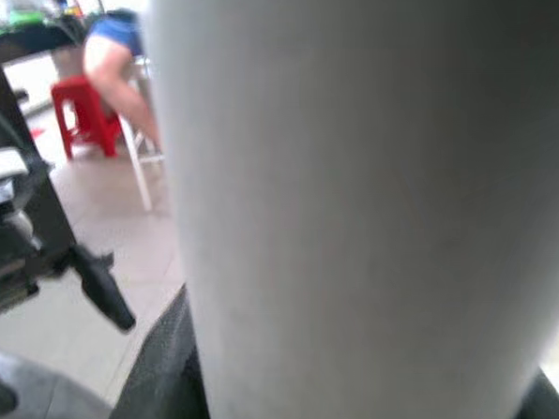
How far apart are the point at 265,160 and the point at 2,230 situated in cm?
23.1

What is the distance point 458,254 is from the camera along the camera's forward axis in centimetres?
4.6

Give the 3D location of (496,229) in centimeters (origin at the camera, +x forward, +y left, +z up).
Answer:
(4.5, -2.6, -0.2)

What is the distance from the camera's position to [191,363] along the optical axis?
6.5 centimetres

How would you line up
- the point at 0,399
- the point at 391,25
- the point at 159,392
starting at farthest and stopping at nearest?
1. the point at 0,399
2. the point at 159,392
3. the point at 391,25

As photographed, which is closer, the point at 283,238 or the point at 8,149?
the point at 283,238

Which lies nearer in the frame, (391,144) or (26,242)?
(391,144)

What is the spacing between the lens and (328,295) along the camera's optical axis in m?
0.051

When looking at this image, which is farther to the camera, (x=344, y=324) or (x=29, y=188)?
(x=29, y=188)

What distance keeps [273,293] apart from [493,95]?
0.036 metres

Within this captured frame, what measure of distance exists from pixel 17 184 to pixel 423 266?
225mm

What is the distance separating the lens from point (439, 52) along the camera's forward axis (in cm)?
4.0

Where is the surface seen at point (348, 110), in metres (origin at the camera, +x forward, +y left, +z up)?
(0.043, -0.008, 0.011)

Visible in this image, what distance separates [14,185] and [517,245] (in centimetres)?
23.3

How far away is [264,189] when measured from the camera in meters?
0.047

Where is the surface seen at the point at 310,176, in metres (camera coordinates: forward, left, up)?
(0.046, -0.004, 0.004)

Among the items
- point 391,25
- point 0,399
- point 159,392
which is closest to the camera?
point 391,25

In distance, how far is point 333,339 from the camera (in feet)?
0.176

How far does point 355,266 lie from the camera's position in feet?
0.158

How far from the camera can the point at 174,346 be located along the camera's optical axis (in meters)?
0.066

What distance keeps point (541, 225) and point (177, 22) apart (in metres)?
0.050

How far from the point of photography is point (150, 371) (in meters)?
0.063
